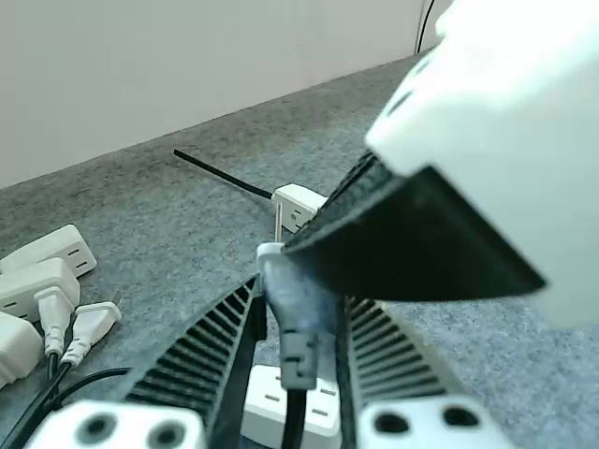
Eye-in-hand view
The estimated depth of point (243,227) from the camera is 341 millimeters.
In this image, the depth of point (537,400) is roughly 204 millimeters.
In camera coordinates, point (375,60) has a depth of 596 millimeters.
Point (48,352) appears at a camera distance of 225 millimeters.
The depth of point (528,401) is 204 millimeters.
